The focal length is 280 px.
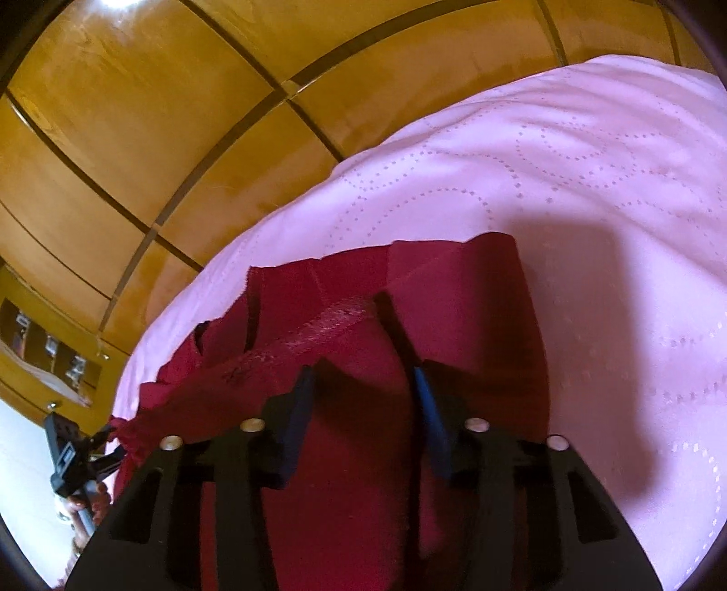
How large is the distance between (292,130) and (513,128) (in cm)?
29.6

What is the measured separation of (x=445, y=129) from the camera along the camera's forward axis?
9.00 inches

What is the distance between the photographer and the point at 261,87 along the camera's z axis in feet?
0.91

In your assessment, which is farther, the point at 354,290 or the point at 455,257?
the point at 354,290

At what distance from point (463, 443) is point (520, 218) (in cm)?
13.1

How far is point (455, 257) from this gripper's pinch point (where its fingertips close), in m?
0.07

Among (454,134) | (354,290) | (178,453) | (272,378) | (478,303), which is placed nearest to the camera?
(178,453)

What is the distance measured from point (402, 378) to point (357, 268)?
0.09m

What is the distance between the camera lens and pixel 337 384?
122 mm

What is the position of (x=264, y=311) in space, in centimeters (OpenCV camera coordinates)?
(-7.5, 0.6, 20.3)

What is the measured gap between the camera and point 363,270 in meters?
0.18

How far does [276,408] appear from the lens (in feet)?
0.29

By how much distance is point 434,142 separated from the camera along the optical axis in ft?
0.74

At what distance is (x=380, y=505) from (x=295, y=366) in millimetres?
77

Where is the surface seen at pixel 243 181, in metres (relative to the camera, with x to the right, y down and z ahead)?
(-0.195, -0.199, 0.396)

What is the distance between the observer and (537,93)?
19.5cm

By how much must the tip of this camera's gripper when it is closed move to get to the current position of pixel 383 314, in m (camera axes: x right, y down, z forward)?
(0.009, -0.031, 0.008)

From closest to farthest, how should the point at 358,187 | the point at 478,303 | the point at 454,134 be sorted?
the point at 478,303 → the point at 454,134 → the point at 358,187

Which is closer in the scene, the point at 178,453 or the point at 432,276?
the point at 178,453

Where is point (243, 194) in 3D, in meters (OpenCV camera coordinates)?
(-0.200, -0.184, 0.415)

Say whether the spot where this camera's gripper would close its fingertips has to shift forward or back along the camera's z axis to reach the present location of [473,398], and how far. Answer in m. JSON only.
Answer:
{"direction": "back", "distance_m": 0.029}

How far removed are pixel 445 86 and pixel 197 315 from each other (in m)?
0.49

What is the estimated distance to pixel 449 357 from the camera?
0.369 ft

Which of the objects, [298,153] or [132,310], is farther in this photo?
[132,310]

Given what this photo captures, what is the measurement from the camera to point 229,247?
416 millimetres

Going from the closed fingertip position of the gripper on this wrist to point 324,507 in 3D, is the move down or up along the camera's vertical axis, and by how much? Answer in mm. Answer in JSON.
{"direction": "down", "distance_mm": 44}
